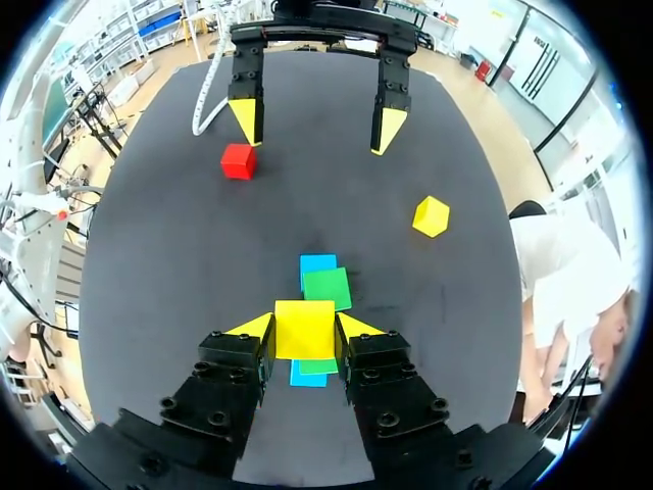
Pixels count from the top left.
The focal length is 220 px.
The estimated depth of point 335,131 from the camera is 11 inches.
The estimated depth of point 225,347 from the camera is 3 inches.
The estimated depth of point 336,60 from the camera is 14 inches.
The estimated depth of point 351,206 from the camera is 9 inches.
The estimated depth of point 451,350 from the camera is 7 inches.
